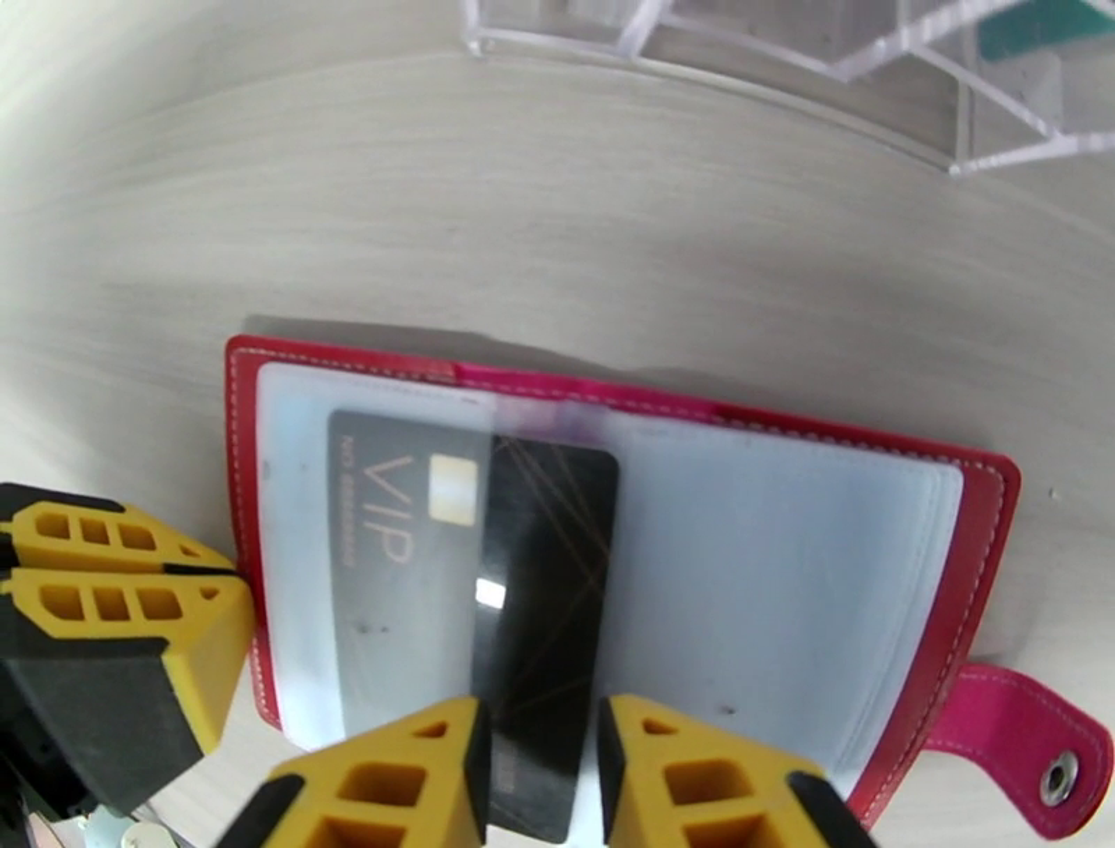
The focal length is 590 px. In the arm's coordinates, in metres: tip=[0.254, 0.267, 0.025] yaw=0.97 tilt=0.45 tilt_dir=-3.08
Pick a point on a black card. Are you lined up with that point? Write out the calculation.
Black card: at (544, 586)
Where the gripper would land: (575, 706)
Offset right in the image ≈ -0.006 m
Offset up in the image ≈ 0.023 m
Image right, in the arm's axes = (cos(yaw), sin(yaw)) = (cos(0.97), sin(0.97)) = (0.565, 0.825)
Image up, in the arm's axes = (-sin(yaw), cos(yaw)) = (-0.825, 0.565)
Move = offset right × image right + offset up × image up = -0.006 × (0.565, 0.825) + 0.023 × (-0.825, 0.565) = (-0.022, 0.008) m
Target = tip + move = (0.254, 0.267) + (-0.022, 0.008) = (0.232, 0.275) m
Distance to move = √((-0.022)² + 0.008²) = 0.023 m
Lined up (within 0.02 m)? 0.023 ≥ 0.02, so no
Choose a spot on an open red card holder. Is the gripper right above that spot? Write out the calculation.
Open red card holder: at (962, 557)
Where the gripper would land: (575, 706)
Offset right in the image ≈ 0.065 m
Offset up in the image ≈ 0.029 m
Image right, in the arm's axes = (cos(yaw), sin(yaw)) = (cos(0.97), sin(0.97)) = (0.565, 0.825)
Image up, in the arm's axes = (-sin(yaw), cos(yaw)) = (-0.825, 0.565)
Move = offset right × image right + offset up × image up = 0.065 × (0.565, 0.825) + 0.029 × (-0.825, 0.565) = (0.013, 0.070) m
Target = tip + move = (0.254, 0.267) + (0.013, 0.070) = (0.267, 0.337) m
Distance to move = √(0.013² + 0.070²) = 0.071 m
Lined up (within 0.02 m)? 0.071 ≥ 0.02, so no
